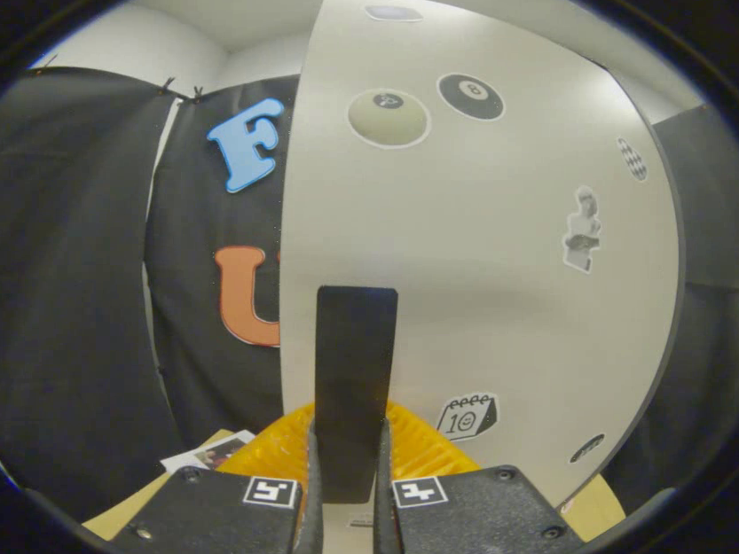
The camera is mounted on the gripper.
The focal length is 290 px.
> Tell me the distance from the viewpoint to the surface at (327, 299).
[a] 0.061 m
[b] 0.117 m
b
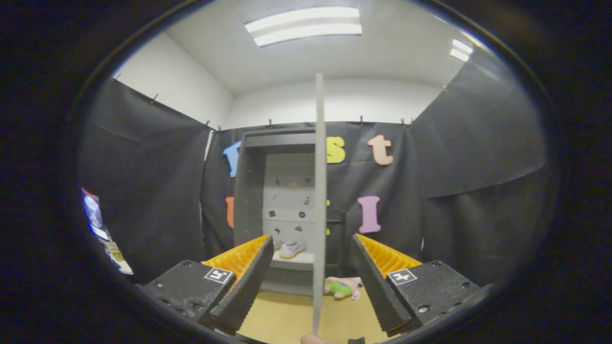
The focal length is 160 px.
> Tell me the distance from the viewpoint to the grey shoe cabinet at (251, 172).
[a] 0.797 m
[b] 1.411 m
a
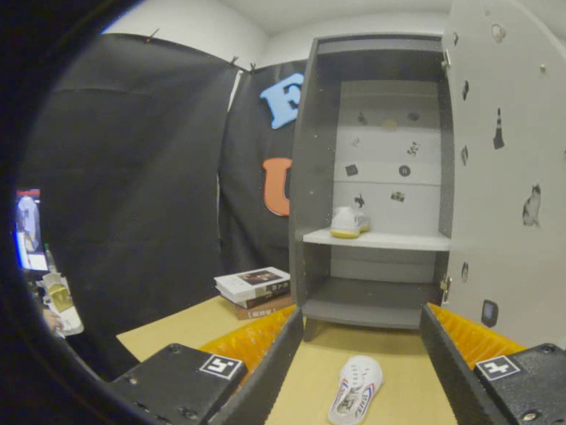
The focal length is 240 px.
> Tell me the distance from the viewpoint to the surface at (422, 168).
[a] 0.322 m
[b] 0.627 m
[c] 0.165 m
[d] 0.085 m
b
